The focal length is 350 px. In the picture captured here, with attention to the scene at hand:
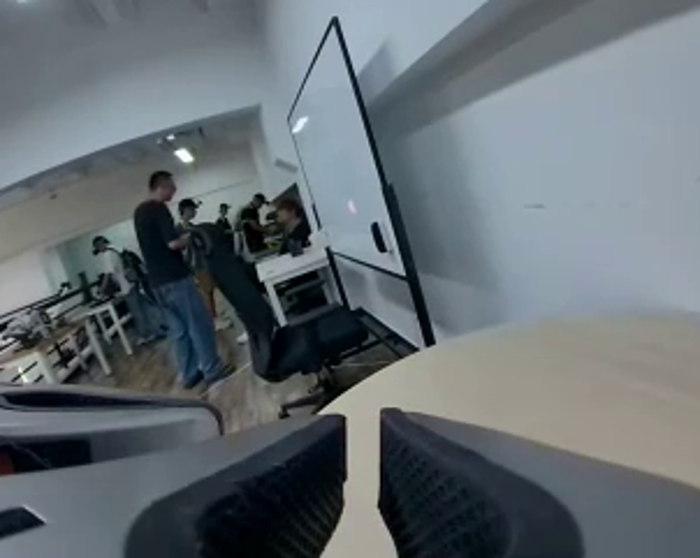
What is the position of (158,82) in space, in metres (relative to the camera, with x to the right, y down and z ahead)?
(-1.792, -1.782, 2.720)

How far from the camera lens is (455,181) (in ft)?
4.146

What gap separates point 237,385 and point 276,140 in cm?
223.5

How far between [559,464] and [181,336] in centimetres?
328.9

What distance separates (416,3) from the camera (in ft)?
2.675

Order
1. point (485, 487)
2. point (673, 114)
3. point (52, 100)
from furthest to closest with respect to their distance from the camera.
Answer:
point (52, 100), point (673, 114), point (485, 487)

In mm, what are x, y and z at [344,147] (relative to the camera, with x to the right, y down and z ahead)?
(-25, -532, 1347)

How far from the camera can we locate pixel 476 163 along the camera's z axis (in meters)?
1.101

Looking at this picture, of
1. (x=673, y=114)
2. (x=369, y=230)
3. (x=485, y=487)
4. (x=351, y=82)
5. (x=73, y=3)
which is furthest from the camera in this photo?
(x=73, y=3)

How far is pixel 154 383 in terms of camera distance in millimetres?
3329

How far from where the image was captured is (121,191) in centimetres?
484.5

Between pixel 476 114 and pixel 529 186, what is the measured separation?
30.0 centimetres

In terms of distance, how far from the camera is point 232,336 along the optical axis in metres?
4.009

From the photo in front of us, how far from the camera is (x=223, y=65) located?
9.442ft

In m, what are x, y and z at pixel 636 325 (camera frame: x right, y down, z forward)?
(0.603, 0.111, 0.617)

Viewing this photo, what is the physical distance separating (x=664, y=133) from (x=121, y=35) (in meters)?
3.987

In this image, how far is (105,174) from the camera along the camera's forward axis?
474.2 cm

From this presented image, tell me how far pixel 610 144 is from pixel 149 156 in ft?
19.073

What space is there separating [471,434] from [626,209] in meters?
0.829

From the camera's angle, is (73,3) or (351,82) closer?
(351,82)

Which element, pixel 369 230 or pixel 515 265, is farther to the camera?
pixel 369 230

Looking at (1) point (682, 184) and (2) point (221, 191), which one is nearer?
(1) point (682, 184)

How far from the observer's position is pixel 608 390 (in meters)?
0.497
